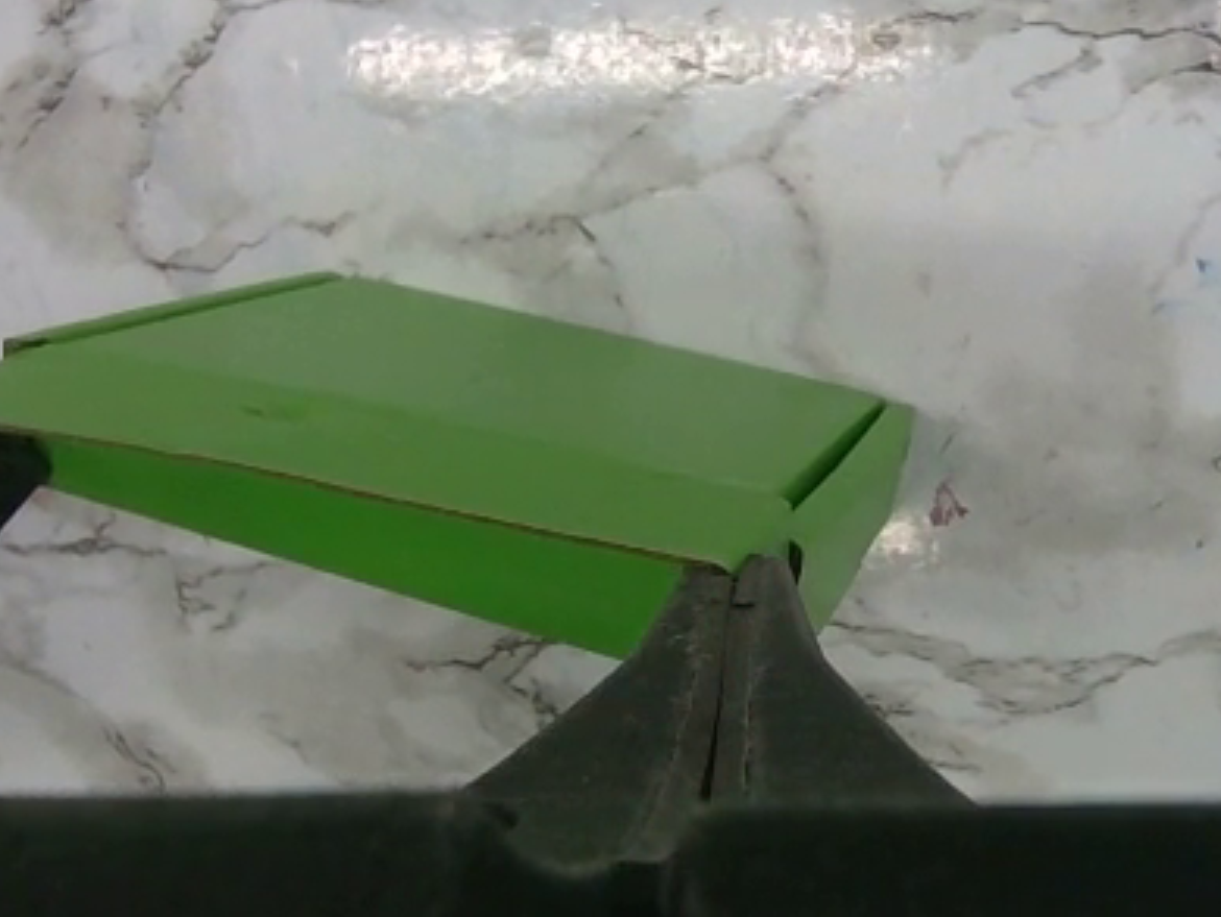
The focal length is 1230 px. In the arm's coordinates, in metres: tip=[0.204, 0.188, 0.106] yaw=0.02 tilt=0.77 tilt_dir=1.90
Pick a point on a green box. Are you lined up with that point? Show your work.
Green box: pixel (505, 467)
Where the gripper would land if it went straight down: (818, 526)
Offset right in the image ≈ -0.039 m
Offset up in the image ≈ 0.011 m
Image right, in the arm's axes = (cos(yaw), sin(yaw)) = (cos(0.02), sin(0.02)) = (1.000, 0.020)
Image up, in the arm's axes = (-sin(yaw), cos(yaw)) = (-0.020, 1.000)
Move = offset right × image right + offset up × image up = -0.039 × (1.000, 0.020) + 0.011 × (-0.020, 1.000) = (-0.039, 0.010) m
Target = tip + move = (0.204, 0.188) + (-0.039, 0.010) = (0.165, 0.198) m
Distance to move = √((-0.039)² + 0.010²) = 0.040 m
Lined up (within 0.02 m)? 0.040 ≥ 0.02, so no
